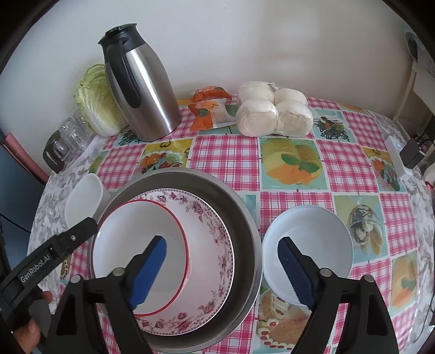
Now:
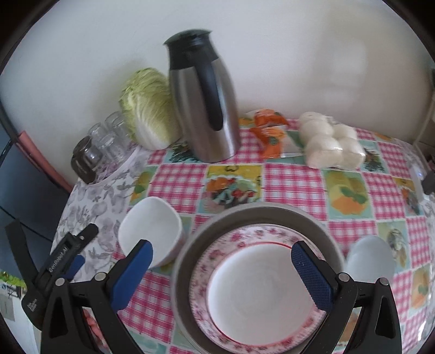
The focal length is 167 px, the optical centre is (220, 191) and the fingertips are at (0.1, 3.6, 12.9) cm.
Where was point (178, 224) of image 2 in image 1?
[100, 195]
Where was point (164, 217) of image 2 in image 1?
[93, 190]
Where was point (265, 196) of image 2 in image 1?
[189, 167]
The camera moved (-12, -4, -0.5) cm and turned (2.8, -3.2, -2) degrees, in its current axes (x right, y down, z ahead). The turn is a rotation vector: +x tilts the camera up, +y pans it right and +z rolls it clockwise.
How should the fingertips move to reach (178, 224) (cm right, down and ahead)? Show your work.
Match in image 1: (100, 195)
Lens distortion: too large to triangulate
Estimated depth: about 23.6 cm
Right of the camera: about -6.2 cm
Down from the camera: about 4.7 cm
From the fingertips = (right, down, depth) - fingertips = (-6.2, 4.7, 23.6) - (0.1, 3.6, 12.9) = (-6.3, 1.1, 10.7) cm
If I closed now, would that point be between the fingertips? no
